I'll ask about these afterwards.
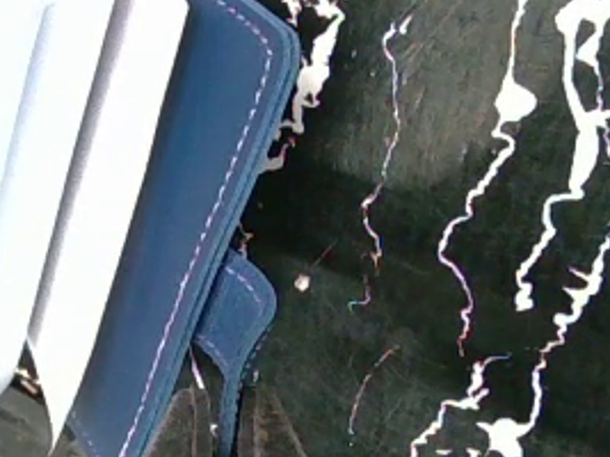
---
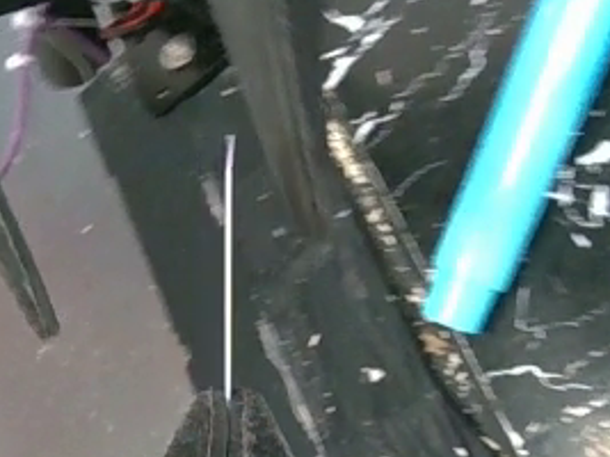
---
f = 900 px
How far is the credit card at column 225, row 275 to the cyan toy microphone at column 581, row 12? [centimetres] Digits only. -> 21.1
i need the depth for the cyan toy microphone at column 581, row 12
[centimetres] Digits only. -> 35.6
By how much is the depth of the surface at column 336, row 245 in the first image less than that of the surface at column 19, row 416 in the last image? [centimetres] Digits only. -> 33.2
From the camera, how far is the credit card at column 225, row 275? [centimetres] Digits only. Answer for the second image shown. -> 46.3
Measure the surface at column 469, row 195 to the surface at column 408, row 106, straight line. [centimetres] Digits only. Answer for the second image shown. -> 7.4
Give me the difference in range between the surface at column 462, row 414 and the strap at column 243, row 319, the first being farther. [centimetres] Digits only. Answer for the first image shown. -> 4.6
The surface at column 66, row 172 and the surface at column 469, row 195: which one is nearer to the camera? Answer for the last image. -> surface at column 469, row 195
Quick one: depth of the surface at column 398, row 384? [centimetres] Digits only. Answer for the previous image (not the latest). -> 19.6
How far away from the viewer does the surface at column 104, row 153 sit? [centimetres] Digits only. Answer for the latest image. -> 52.7
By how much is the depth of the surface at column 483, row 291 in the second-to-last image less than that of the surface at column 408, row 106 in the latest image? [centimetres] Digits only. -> 24.5
